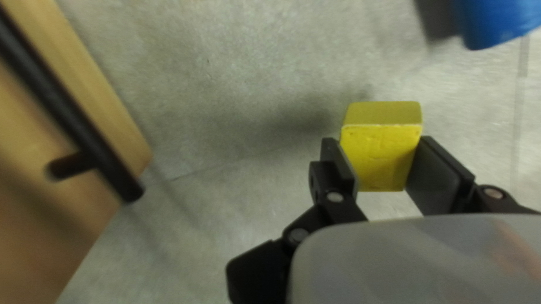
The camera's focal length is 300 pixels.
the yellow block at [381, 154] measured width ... 1.4 in
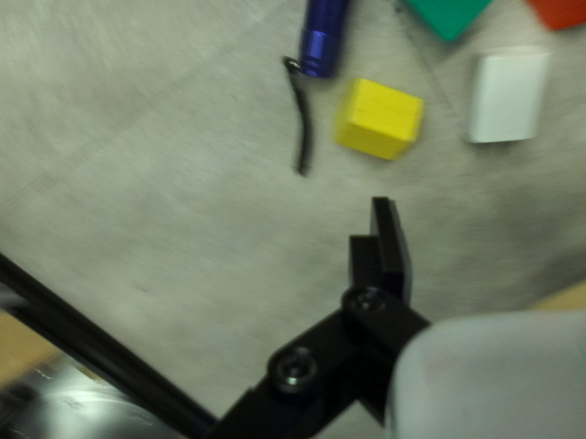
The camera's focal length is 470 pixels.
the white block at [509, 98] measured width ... 1.6 in
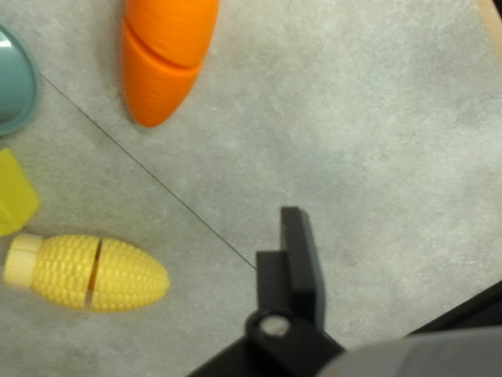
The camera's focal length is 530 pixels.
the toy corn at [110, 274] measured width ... 1.4 in
